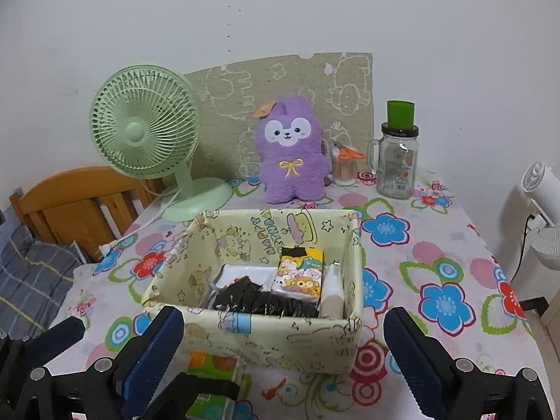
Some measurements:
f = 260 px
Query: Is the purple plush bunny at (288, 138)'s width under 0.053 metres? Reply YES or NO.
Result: NO
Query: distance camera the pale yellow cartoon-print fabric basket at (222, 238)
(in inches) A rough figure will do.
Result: 13 inches
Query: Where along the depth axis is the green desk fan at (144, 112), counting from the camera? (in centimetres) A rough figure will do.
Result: 34 centimetres
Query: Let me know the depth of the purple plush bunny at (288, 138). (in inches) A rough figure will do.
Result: 19 inches
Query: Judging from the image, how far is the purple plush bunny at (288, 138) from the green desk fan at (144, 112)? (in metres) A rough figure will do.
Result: 0.27 metres
